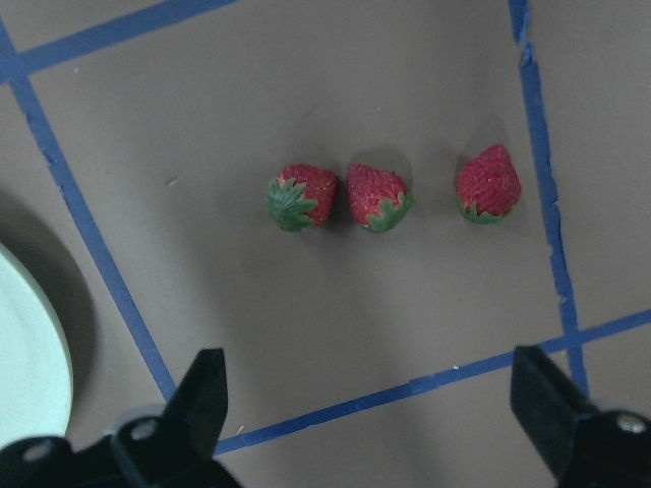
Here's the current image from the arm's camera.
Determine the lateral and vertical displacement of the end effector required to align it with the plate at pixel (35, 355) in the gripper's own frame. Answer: 6.7 in to the left, 1.5 in down
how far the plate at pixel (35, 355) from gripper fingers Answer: 7.6 in
